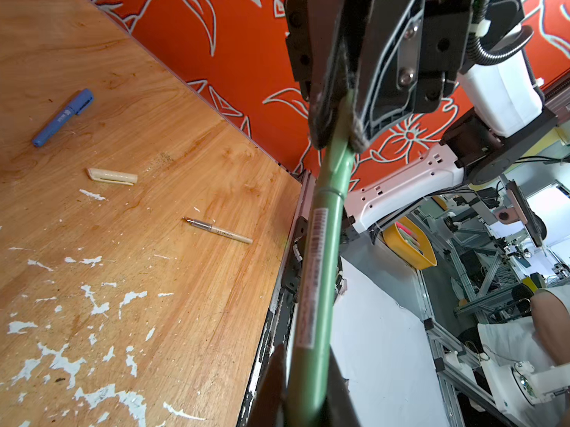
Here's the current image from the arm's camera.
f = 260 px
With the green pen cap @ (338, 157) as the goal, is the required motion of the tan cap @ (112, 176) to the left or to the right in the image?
right
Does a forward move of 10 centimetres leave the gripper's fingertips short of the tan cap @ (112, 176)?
Yes
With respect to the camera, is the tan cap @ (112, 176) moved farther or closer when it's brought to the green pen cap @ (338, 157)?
closer
